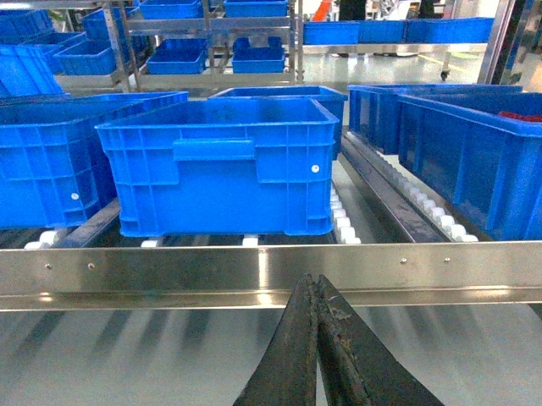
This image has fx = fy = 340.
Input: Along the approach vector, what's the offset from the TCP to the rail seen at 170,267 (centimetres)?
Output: Roughly 27.1 cm
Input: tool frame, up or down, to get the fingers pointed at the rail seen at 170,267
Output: Down
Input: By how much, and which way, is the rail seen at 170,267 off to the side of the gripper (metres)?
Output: Left: 0.157 m
